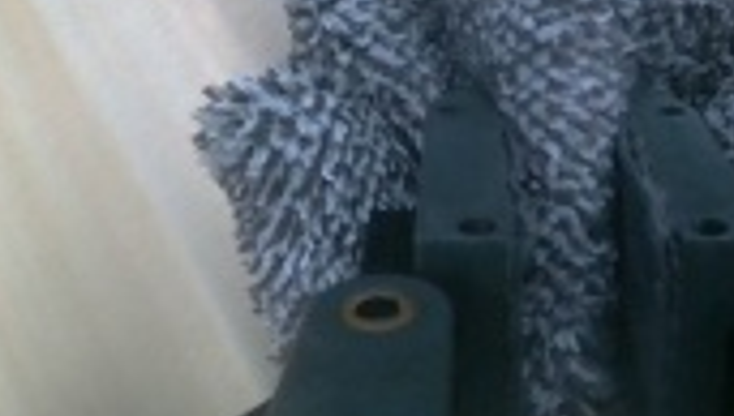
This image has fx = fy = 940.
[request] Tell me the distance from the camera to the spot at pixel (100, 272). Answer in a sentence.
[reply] It's roughly 5.2 inches from the lens.
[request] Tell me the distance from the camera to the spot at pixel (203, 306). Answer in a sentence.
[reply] It's roughly 5.0 inches from the lens.
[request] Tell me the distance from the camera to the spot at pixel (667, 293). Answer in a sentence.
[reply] It's roughly 2.6 inches from the lens.
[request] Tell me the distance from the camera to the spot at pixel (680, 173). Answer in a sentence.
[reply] It's roughly 2.8 inches from the lens.
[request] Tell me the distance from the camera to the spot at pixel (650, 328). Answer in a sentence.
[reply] It's roughly 2.8 inches from the lens.
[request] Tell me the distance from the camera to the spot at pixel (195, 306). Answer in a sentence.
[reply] It's roughly 5.0 inches from the lens.
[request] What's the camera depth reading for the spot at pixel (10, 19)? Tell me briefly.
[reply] Estimated at 5.9 inches.
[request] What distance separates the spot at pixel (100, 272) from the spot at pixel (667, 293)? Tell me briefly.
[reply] Around 3.4 inches.
